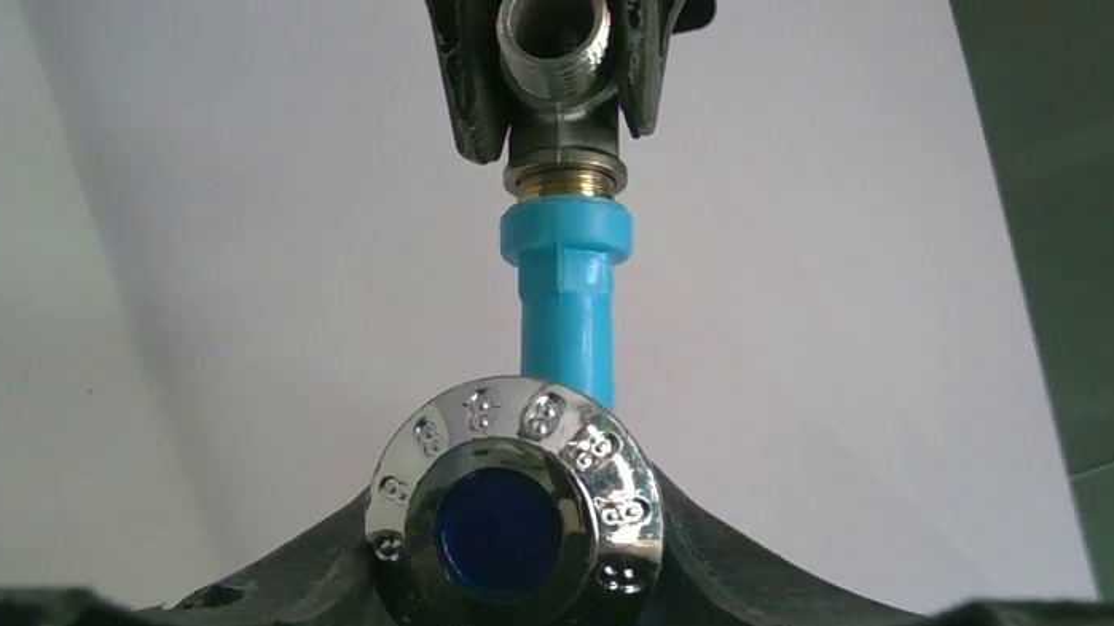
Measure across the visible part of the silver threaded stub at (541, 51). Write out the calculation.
Actual size ≈ 1.9 cm
Endpoints: (501, 51), (604, 51)
Size in the image = 604 - 501 = 103 px
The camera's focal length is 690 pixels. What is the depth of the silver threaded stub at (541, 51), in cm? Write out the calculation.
Depth = focal length × actual size / size in the image = 690 × 1.9 / 103 = 12.7 cm
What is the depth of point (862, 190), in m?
0.75
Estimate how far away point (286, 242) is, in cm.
72.2
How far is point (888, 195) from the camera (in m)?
0.75
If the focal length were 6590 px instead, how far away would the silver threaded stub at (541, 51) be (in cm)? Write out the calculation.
Depth = focal length × actual size / size in the image = 6590 × 1.9 / 103 = 121.6 cm
